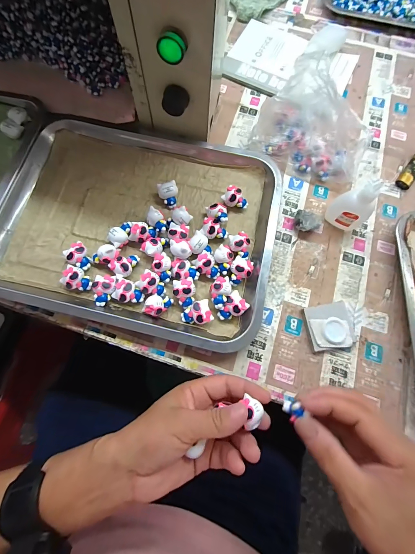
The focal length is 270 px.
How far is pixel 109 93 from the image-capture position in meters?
0.38

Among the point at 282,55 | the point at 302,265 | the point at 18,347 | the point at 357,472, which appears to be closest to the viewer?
the point at 357,472

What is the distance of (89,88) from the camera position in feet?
1.23

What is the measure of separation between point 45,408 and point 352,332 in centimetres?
47.2

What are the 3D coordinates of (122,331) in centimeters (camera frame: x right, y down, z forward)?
(-9.9, 6.0, 32.6)

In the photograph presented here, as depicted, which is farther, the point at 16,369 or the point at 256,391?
the point at 16,369

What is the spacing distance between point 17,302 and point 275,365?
0.31 m

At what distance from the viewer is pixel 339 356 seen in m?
0.34

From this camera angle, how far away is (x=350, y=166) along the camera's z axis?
351 mm

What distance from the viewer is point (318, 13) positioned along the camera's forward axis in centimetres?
44.6

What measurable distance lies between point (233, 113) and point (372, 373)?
394 millimetres

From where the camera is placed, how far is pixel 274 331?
33.5 centimetres

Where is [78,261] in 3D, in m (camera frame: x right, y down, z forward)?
(-0.154, -0.021, 0.322)

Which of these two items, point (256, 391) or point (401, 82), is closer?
point (256, 391)

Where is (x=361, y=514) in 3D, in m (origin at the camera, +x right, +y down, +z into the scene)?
(0.106, 0.162, 0.217)

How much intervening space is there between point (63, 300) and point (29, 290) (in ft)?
0.16

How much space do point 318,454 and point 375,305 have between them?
0.651 ft

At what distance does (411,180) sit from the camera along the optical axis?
1.226ft

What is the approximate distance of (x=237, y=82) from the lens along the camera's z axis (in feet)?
1.34

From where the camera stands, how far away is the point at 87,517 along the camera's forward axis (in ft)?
0.79

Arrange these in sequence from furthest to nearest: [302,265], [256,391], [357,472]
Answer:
1. [302,265]
2. [256,391]
3. [357,472]

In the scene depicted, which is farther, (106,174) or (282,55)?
(282,55)

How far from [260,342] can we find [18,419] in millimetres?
554
